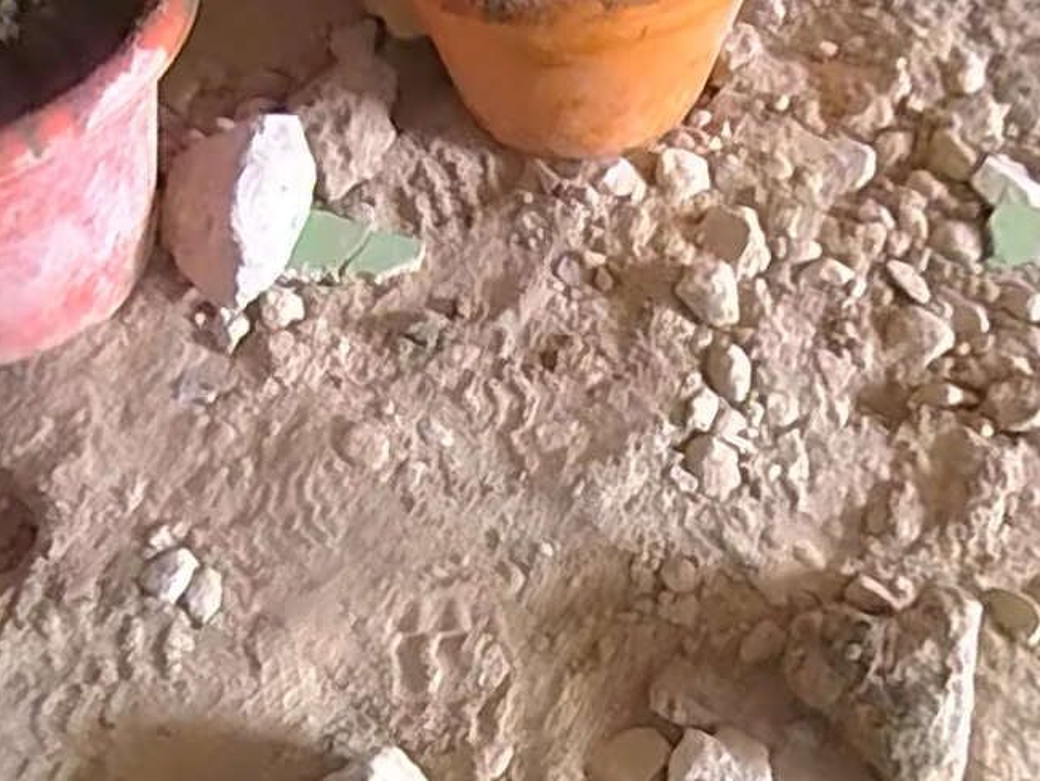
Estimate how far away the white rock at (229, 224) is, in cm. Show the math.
Opposite edges: (239, 121), (238, 310)
Real span ≈ 11.2 cm
Apparent span = √((239 - 238)² + (310 - 121)²) = 189 px
Focal length ≈ 1060 px
Depth = focal length · real span / apparent span = 1060 · 11.2 / 189 = 62.8 cm
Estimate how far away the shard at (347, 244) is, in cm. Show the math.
Opposite edges: (301, 230), (417, 267)
Real span ≈ 7.4 cm
Apparent span = √((417 - 301)² + (267 - 230)²) = 122 px
Depth = focal length · real span / apparent span = 1060 · 7.4 / 122 = 64.3 cm
